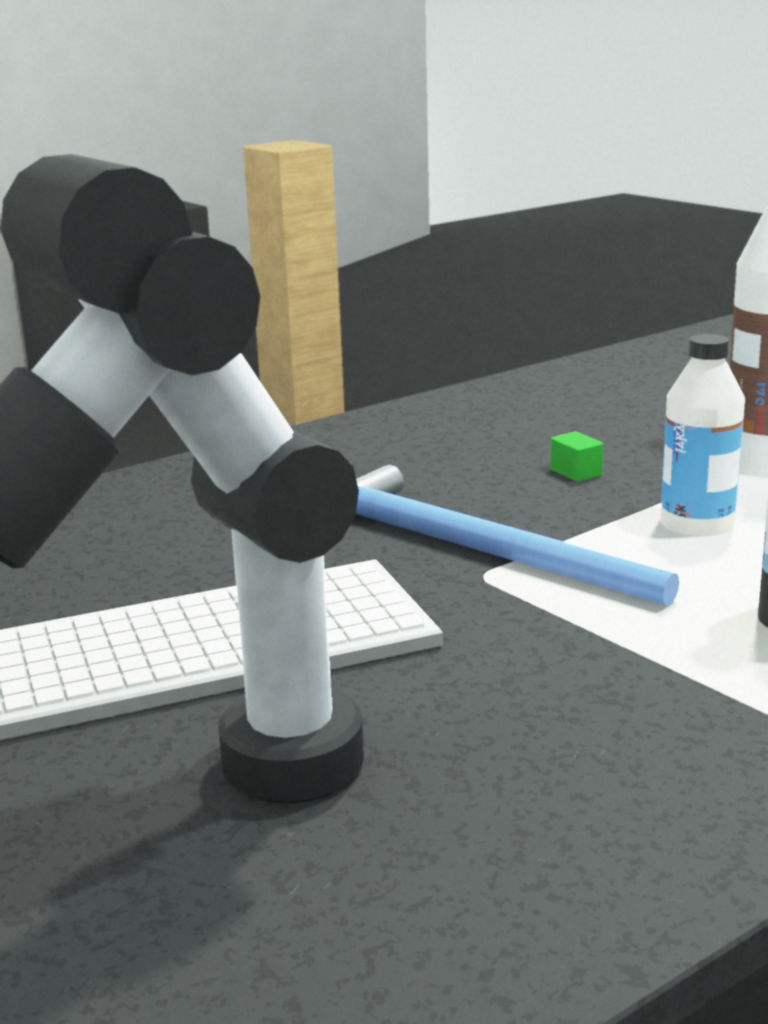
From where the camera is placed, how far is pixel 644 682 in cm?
84.6

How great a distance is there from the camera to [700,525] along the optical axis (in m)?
1.052

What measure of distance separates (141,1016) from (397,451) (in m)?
0.753

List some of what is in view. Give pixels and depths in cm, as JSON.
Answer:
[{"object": "bottle", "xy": [702, 443], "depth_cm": 102.5}, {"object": "hammer", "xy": [510, 541], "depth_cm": 100.9}]

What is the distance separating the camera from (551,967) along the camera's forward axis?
0.607 metres

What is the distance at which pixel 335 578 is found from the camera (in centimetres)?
96.9

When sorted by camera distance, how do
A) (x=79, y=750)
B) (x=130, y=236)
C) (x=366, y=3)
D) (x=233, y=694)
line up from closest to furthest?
(x=130, y=236), (x=79, y=750), (x=233, y=694), (x=366, y=3)

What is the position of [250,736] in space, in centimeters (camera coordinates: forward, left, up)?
(73.6, 7.6, -12.8)

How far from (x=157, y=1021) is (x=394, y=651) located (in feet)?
1.140

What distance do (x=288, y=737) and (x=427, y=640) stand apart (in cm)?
18.3

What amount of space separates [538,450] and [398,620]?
1.341 feet

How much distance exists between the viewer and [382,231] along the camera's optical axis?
5779mm

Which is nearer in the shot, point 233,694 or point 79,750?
point 79,750

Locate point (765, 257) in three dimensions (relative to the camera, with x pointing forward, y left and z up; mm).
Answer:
(1106, -326, 217)

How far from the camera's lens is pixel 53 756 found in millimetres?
787

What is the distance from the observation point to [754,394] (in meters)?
1.147

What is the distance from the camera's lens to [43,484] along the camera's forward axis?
58.3 cm

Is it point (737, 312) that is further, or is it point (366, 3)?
point (366, 3)
